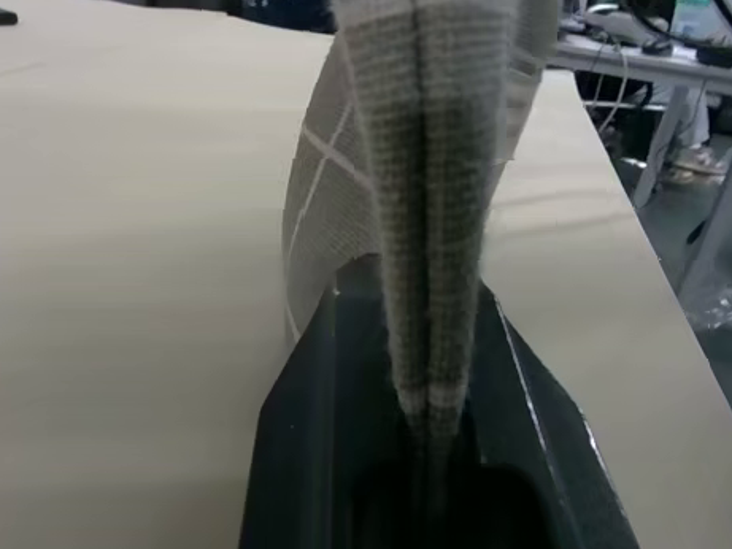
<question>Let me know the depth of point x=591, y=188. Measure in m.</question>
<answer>0.340 metres</answer>
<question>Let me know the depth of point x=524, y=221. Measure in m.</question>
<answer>0.286 metres</answer>
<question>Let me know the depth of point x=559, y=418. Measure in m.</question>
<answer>0.063 metres</answer>
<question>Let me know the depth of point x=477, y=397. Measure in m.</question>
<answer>0.064 metres</answer>
